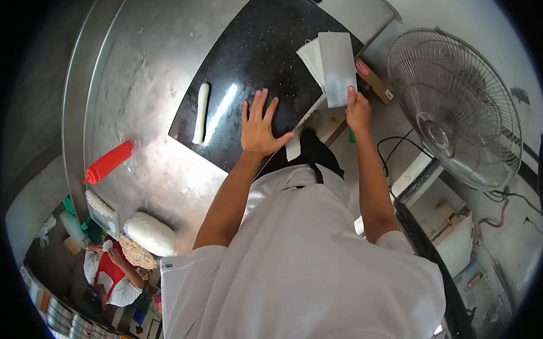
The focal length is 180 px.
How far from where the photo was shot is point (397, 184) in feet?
1.908

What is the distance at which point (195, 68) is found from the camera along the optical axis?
41.9cm

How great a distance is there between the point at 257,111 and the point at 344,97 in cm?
23.0

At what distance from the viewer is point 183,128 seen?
1.566 ft

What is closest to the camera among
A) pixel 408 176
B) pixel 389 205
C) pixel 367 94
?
pixel 389 205

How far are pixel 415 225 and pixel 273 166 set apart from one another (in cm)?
93.5

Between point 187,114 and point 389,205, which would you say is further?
point 187,114

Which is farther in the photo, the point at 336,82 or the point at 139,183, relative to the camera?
the point at 139,183

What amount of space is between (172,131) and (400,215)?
879 mm

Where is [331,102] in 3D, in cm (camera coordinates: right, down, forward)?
(15.8, -17.7, 43.3)

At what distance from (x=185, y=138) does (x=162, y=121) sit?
0.110 metres

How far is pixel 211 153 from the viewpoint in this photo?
0.517 meters

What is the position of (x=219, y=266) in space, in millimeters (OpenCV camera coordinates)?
(-68, 125, 203)

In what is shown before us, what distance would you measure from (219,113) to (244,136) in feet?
0.324

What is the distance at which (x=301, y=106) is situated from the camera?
45.0 cm

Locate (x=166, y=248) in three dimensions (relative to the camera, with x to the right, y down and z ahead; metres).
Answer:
(-0.464, 0.345, 0.638)

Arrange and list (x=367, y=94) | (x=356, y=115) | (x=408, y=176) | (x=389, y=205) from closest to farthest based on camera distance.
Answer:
(x=389, y=205), (x=356, y=115), (x=408, y=176), (x=367, y=94)

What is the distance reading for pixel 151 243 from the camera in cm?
61.1

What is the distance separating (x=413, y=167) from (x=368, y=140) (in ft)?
1.349

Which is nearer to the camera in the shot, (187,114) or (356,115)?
(356,115)

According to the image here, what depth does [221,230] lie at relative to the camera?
0.271 metres

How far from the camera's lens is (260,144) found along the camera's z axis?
1.516ft

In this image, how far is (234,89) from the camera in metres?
0.425
